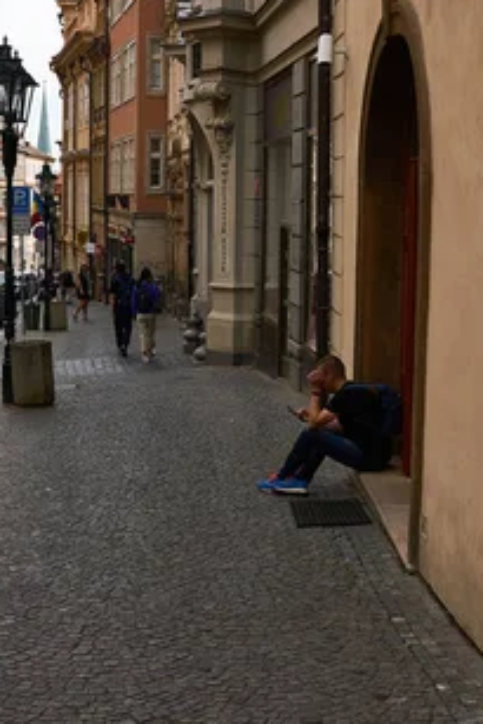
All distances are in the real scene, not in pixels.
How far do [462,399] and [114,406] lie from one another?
8.61 metres

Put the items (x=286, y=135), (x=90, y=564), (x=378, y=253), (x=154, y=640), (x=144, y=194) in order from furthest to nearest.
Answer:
(x=144, y=194) > (x=286, y=135) > (x=378, y=253) > (x=90, y=564) > (x=154, y=640)

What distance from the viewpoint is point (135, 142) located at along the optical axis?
4370 cm

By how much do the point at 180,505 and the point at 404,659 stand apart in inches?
132

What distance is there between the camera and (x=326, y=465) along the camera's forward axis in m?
10.2

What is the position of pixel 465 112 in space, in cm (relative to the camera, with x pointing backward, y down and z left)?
(-579, -123, -110)

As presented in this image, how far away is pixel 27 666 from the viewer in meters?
5.58

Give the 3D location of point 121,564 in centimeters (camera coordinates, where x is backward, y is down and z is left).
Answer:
(-721, 120, 72)

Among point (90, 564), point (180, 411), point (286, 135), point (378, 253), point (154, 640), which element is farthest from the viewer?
point (286, 135)

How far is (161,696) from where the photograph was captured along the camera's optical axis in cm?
520

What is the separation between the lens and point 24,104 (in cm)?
1531

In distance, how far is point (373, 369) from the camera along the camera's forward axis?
9.70 meters

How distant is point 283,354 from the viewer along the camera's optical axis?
1656 cm

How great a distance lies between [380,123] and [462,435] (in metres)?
4.00

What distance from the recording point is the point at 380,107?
29.9 feet

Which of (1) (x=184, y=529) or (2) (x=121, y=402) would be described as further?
(2) (x=121, y=402)

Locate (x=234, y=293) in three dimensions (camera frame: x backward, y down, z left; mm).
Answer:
(-19314, -1113, 115)

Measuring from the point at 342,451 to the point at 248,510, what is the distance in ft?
2.62

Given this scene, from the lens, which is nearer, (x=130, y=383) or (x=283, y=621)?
(x=283, y=621)

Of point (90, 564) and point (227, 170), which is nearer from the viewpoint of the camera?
point (90, 564)

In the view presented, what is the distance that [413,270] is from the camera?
29.3 ft

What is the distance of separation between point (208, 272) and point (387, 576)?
684 inches

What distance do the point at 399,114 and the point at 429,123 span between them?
8.70 feet
